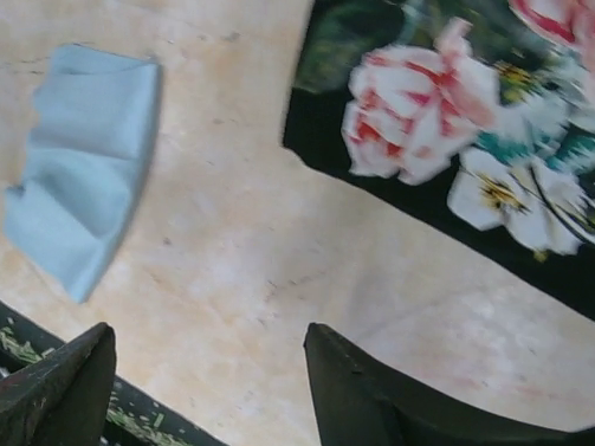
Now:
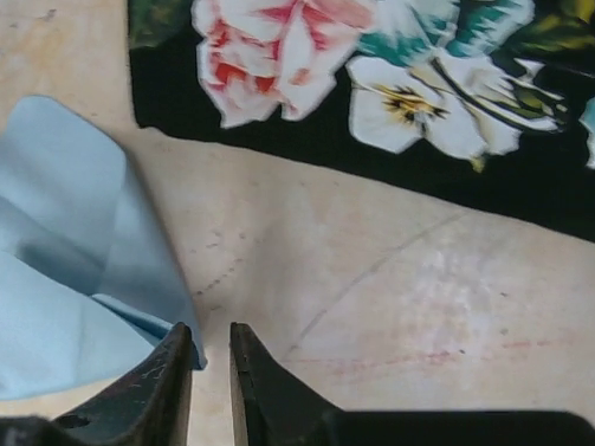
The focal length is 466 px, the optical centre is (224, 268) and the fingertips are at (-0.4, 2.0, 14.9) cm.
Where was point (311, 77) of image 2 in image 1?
[431, 155]
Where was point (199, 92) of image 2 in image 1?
[338, 139]
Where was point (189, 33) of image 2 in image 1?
[344, 92]
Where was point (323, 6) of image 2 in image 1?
[456, 101]
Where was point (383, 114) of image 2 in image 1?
[478, 197]
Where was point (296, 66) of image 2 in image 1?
[421, 143]
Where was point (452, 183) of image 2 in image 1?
[515, 261]
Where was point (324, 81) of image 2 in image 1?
[440, 160]
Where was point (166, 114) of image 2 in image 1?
[308, 147]
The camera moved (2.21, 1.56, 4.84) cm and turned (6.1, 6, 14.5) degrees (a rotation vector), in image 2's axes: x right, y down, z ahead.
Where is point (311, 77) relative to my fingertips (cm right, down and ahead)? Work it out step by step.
Same point in image 1: (431, 155)
Lens distortion: small
Without the rotation = (431, 155) rotated by (-6.1, -6, -14.5) degrees = (345, 170)
Shift in y = 170 - 77 = 93 px
Pixels from centre = 170 - 268 = -98 px
Depth = (focal length * move down - pixels from centre * move ahead) / shift = (466 * 1.56 - (-98) * 4.84) / 93 = (726.96 - (-474.32)) / 93 = 1201.28 / 93 = 12.9 cm
Right of the camera = (x - centre x) * depth / focal length = (311 - 224) * 12.9 / 466 = 2.4 cm
Down from the camera = (y - centre y) * depth / focal length = (77 - 268) * 12.9 / 466 = -5.3 cm
From the fingertips = (right, down, depth) - fingertips = (2.4, -5.3, 12.9) - (-0.4, 2.0, 14.9) = (2.8, -7.3, -2.0) cm
If I closed now, would that point be between the fingertips? no
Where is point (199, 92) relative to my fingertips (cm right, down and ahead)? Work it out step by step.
Same point in image 1: (338, 139)
Lens distortion: small
Without the rotation = (338, 139) rotated by (-6.1, -6, -14.5) degrees = (258, 175)
Shift in y = 175 - 92 = 83 px
Pixels from centre = 175 - 268 = -93 px
Depth = (focal length * move down - pixels from centre * move ahead) / shift = (466 * 1.56 - (-93) * 4.84) / 83 = (726.96 - (-450.12)) / 83 = 1177.08 / 83 = 14.2 cm
Right of the camera = (x - centre x) * depth / focal length = (199 - 224) * 14.2 / 466 = -0.8 cm
Down from the camera = (y - centre y) * depth / focal length = (92 - 268) * 14.2 / 466 = -5.4 cm
From the fingertips = (right, down, depth) - fingertips = (-0.8, -5.4, 14.2) - (-0.4, 2.0, 14.9) = (-0.4, -7.4, -0.7) cm
If I closed now, would that point be between the fingertips? no
